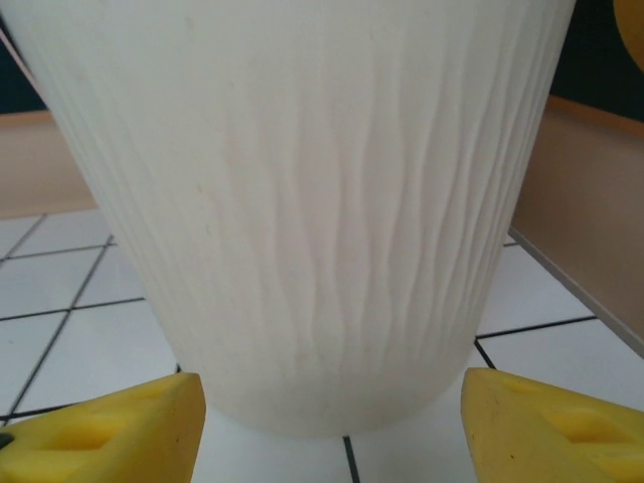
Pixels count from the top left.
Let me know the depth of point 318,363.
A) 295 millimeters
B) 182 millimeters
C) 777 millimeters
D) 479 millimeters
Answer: B
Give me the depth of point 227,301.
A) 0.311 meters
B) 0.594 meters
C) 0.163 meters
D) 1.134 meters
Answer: C
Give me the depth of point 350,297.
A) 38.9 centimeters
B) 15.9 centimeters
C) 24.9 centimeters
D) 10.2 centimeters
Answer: B
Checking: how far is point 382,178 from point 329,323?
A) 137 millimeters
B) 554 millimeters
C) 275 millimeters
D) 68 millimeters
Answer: D
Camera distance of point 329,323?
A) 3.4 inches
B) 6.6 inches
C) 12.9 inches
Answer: B
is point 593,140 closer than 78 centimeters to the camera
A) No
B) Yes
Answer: B
